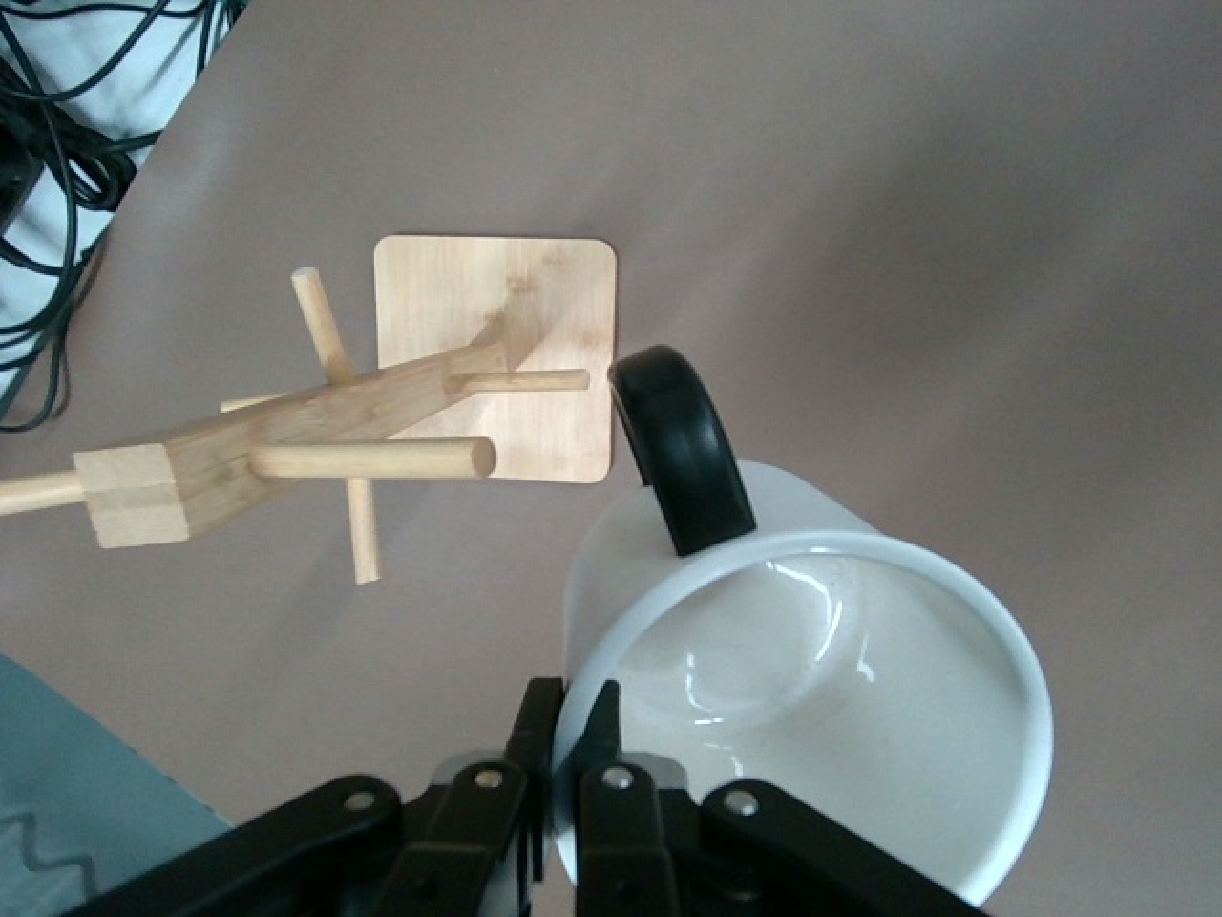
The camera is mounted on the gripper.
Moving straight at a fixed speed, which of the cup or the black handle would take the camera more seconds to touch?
the cup
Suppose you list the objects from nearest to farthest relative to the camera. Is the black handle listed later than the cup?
no
